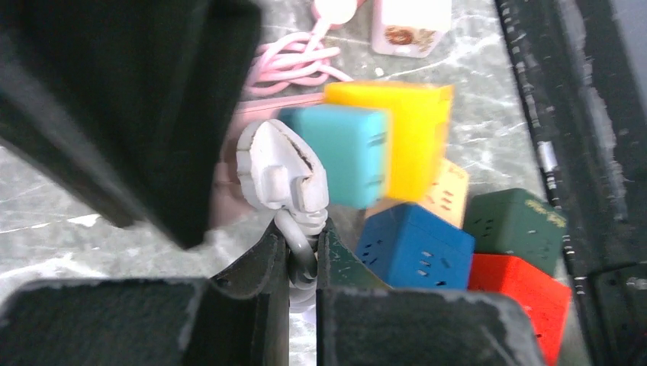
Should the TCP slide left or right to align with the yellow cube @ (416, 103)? Confirmed: right.
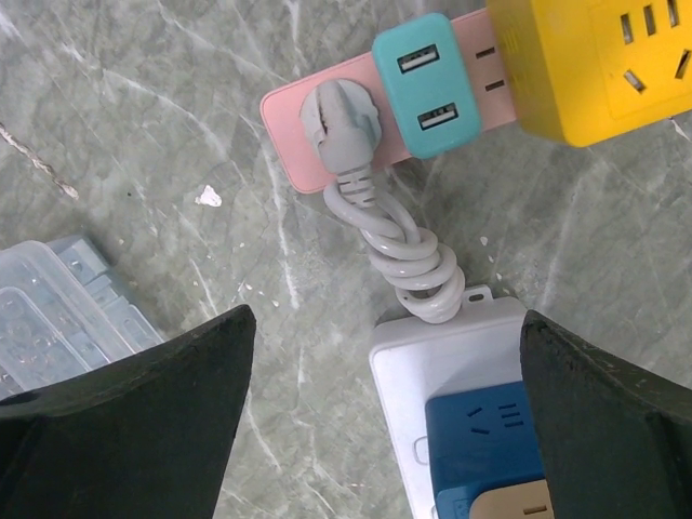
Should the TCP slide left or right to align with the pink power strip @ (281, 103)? Confirmed: left.
